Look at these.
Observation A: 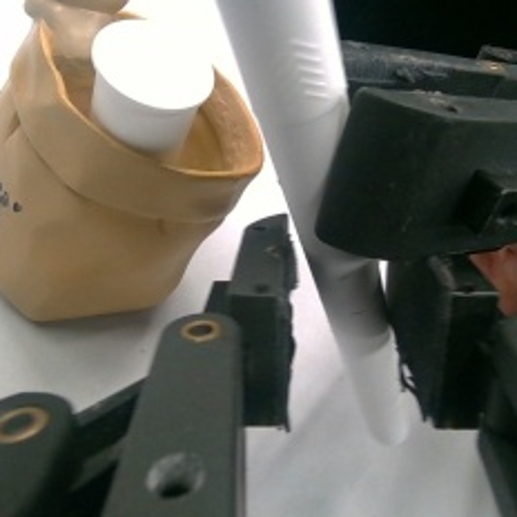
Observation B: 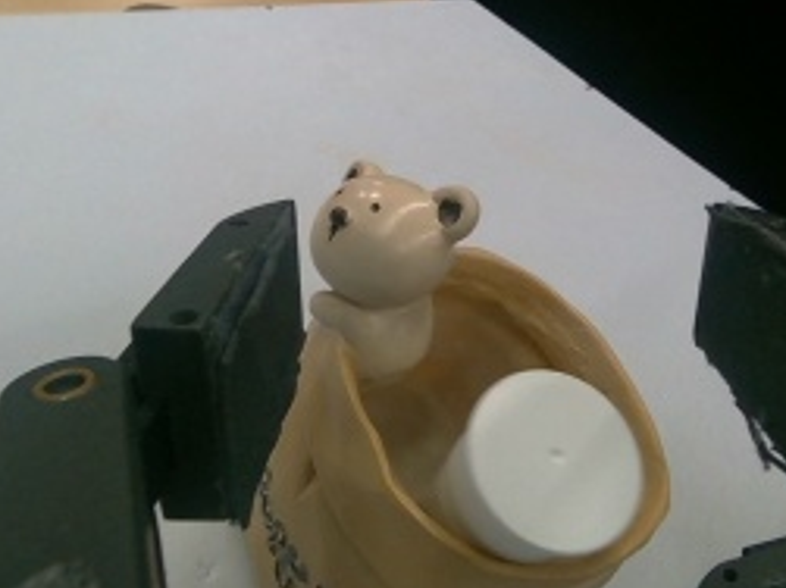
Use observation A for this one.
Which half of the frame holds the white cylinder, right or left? Left.
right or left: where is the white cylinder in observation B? Right.
